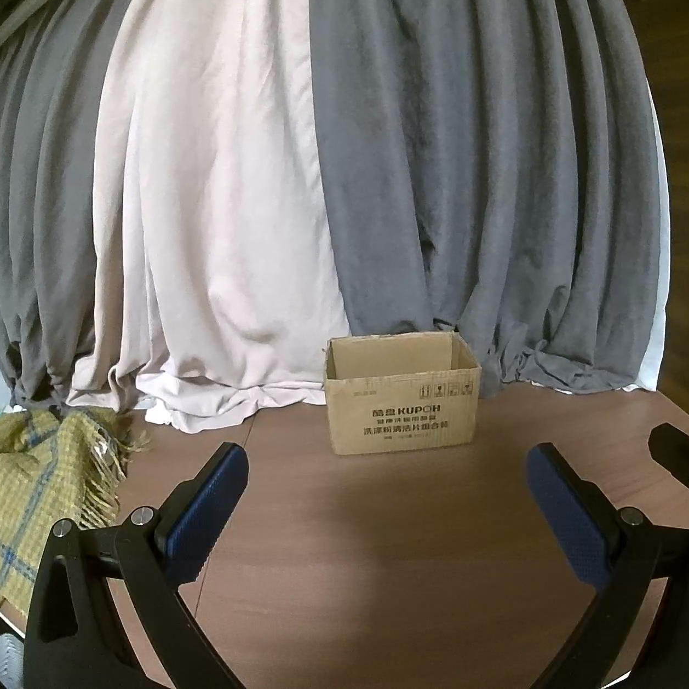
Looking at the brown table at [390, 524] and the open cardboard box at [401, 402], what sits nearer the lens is the brown table.
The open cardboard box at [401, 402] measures 22.9 cm across.
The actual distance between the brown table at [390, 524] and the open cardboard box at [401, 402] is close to 17.6 cm.
